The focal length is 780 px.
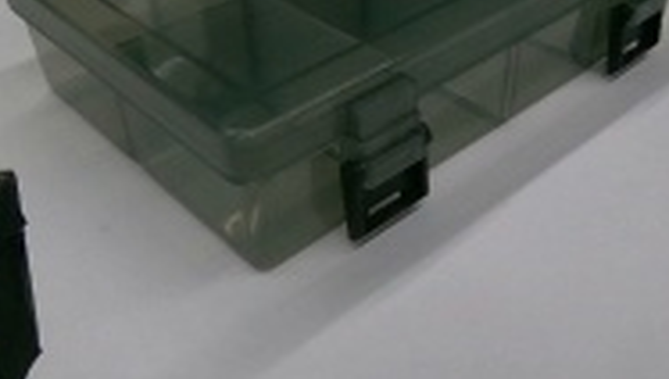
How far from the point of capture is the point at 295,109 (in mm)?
181

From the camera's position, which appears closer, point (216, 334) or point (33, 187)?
point (216, 334)

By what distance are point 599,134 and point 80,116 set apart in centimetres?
17.0

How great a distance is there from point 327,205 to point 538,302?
2.32 inches

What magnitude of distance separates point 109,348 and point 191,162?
0.05m

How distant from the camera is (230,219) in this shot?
0.20 m

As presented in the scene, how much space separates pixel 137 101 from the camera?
204 millimetres

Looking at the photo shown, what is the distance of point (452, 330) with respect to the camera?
18.5 cm

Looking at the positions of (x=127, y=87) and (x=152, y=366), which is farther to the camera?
(x=127, y=87)

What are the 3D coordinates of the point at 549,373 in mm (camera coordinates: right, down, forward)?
(49, 42, 174)

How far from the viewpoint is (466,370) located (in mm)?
176

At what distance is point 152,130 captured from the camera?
0.703 feet

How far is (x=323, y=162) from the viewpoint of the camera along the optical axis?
0.628 ft

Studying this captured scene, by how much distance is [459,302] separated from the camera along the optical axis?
0.19 m

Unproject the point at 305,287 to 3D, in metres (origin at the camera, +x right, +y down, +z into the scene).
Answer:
(-0.007, 0.025, 0.198)

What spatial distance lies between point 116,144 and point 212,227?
0.180 ft

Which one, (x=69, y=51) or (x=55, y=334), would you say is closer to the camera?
(x=55, y=334)

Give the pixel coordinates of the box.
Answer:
(348, 19)
